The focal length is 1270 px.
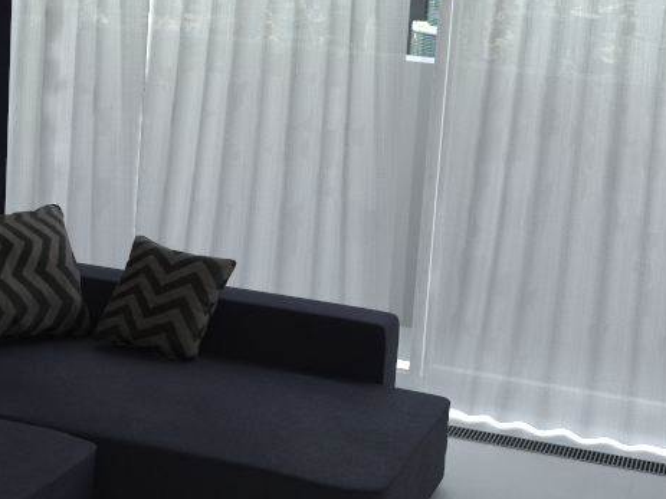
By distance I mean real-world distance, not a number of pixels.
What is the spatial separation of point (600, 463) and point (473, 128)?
131 cm

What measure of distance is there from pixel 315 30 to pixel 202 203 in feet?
2.86

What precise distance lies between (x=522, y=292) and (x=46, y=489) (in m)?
1.99

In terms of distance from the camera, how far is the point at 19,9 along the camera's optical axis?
17.8 ft

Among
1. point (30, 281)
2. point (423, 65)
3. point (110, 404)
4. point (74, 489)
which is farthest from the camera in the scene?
point (423, 65)

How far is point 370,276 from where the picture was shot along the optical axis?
5.12 metres

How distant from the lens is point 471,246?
485cm

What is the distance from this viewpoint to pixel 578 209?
473 centimetres

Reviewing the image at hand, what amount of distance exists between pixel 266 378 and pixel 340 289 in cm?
85

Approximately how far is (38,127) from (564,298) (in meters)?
2.35

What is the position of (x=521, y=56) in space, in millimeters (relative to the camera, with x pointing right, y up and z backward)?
(702, 714, -4667)

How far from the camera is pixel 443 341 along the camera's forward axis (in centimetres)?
501

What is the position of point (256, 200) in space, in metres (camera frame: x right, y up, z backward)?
(-0.31, 0.20, -5.20)

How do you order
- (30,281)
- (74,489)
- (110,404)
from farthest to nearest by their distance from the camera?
(30,281)
(110,404)
(74,489)

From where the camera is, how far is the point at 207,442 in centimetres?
385

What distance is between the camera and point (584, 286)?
15.8 feet

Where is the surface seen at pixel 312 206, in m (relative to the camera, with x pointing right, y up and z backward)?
(-0.08, 0.18, -5.15)

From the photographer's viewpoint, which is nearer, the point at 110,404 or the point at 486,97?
the point at 110,404

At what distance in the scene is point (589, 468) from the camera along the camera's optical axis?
15.2ft

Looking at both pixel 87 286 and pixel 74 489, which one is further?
pixel 87 286

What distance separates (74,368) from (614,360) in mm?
1966

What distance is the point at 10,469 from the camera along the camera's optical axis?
361 cm
